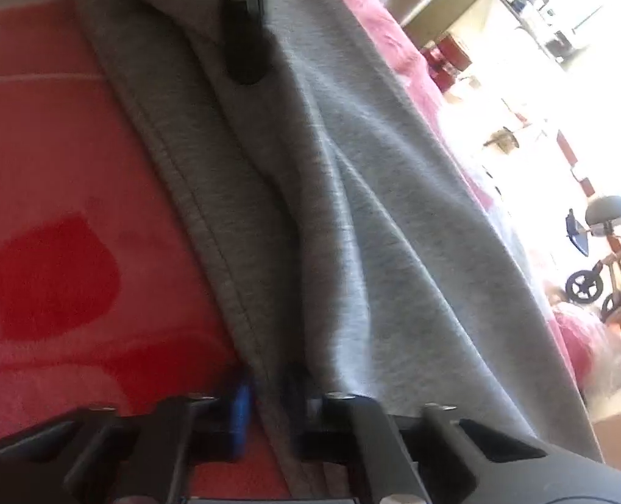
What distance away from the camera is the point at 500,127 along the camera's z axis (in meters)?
2.009

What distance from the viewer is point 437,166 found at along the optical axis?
0.267m

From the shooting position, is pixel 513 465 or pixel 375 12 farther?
pixel 375 12

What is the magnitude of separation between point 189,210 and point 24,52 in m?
0.111

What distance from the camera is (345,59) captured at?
0.278 meters

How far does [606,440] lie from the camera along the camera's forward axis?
1.004 meters

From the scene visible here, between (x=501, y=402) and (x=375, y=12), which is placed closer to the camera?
(x=501, y=402)

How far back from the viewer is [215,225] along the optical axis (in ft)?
0.561

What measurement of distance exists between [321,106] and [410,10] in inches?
58.21

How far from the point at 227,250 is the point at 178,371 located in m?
0.050

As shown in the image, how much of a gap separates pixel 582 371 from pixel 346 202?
4.422 ft

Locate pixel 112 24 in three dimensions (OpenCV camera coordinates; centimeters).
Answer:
(-9.5, -11.4, 18.9)

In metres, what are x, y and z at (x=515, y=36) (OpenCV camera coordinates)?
(0.935, -0.963, 1.727)

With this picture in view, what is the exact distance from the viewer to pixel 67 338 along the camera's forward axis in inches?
4.92

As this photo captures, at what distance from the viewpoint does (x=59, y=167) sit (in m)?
0.148

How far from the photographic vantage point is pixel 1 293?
118mm

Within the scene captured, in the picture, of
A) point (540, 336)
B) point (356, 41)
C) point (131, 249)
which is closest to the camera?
point (131, 249)

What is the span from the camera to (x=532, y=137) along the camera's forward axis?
6.324ft

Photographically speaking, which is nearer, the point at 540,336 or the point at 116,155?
the point at 116,155

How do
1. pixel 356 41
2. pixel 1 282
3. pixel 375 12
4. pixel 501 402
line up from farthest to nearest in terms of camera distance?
pixel 375 12, pixel 356 41, pixel 501 402, pixel 1 282

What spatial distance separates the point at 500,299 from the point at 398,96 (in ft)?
0.474

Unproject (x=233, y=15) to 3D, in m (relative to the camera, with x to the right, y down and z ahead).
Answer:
(-0.029, -0.094, 0.161)

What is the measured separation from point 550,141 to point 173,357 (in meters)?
2.877
